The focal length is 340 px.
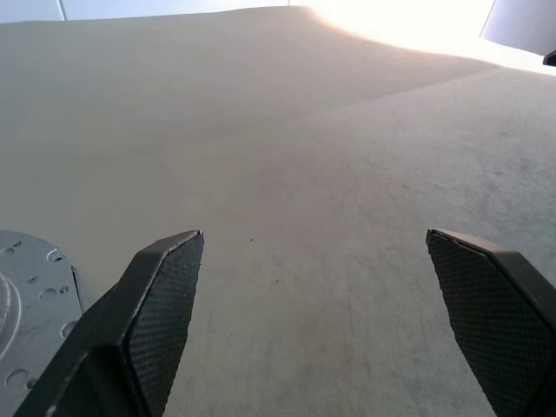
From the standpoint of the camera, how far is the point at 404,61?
1.555ft

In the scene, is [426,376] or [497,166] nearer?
[426,376]

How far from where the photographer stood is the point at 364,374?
131 millimetres

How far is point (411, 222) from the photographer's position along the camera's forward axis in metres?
0.199

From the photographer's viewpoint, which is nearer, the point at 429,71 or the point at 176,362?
the point at 176,362

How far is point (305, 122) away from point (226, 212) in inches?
5.63

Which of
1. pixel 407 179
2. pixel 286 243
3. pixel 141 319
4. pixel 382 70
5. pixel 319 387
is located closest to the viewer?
pixel 141 319

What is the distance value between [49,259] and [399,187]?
0.207m

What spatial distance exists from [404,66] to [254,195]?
1.164 feet

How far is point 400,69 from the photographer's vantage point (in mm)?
446

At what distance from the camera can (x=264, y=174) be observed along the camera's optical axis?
240 millimetres

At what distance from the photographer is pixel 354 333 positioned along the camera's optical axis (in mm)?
143

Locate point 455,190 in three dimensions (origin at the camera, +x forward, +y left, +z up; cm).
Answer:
(22.9, -12.2, 1.4)

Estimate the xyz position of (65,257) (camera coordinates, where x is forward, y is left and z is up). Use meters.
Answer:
(0.161, 0.101, -0.022)

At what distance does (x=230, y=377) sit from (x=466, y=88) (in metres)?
0.426

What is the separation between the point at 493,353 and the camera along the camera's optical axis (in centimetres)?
7.1

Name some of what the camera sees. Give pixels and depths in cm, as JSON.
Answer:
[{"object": "pale grey lid", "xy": [26, 308], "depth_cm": 14.1}]

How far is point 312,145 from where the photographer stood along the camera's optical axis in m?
0.276
